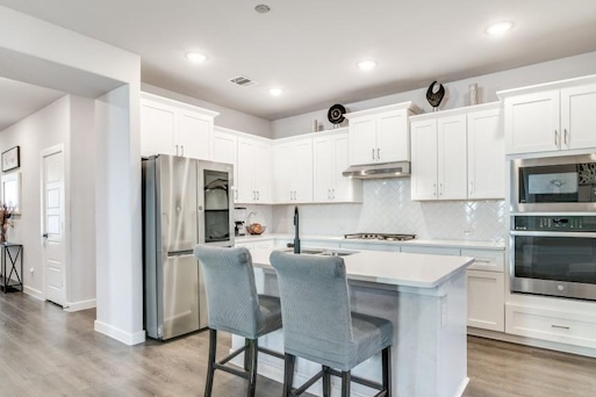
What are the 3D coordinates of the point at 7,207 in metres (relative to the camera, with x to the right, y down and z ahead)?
(-5.11, 0.16, 6.51)

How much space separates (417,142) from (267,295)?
8.58ft

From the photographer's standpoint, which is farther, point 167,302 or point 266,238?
point 266,238

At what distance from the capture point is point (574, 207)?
10.2 ft

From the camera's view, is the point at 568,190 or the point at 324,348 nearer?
the point at 324,348

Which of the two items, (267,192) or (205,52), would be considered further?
(267,192)

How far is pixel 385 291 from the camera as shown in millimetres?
2198

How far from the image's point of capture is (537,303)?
3.26 meters

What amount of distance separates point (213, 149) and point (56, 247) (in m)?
2.65

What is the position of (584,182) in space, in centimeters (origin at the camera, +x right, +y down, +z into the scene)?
(241, -13, 309)

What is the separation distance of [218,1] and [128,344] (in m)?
3.11

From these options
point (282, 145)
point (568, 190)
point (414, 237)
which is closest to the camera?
point (568, 190)

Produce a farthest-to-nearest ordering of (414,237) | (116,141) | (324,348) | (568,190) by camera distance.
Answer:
(414,237)
(116,141)
(568,190)
(324,348)

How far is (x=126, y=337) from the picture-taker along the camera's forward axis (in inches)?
139

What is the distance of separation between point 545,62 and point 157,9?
372cm

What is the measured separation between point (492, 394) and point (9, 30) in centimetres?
429

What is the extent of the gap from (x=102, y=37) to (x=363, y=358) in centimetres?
330

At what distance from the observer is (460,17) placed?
9.67 feet

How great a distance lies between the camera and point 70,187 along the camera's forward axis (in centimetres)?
488

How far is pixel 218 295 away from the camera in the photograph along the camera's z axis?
229 centimetres

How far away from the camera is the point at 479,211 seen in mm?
4083

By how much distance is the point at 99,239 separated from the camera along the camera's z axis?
3.94 meters

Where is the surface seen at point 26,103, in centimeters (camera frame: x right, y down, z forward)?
(-385, -133, 532)
